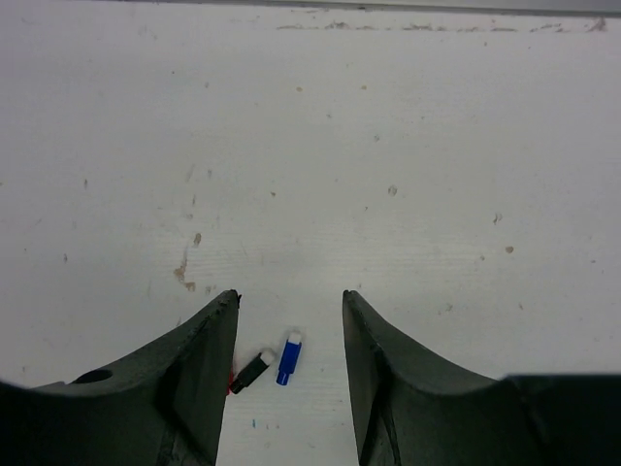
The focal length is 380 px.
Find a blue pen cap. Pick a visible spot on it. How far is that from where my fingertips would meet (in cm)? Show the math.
Where the fingertips would meet: at (295, 298), depth ≈ 14.8 cm
Blue pen cap: at (294, 342), depth ≈ 29.6 cm
Ahead = object depth − fingertip depth = 29.6 − 14.8 = 14.8 cm
Right of the fingertips ≈ -0.9 cm
Down from the fingertips ≈ 5.9 cm
Straight-line distance = √(ahead² + right² + down²) = √(14.8² + (-0.9)² + 5.9²) = 16.0 cm
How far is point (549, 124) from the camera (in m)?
0.32
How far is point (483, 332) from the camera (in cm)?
30.3
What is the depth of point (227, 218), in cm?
30.6
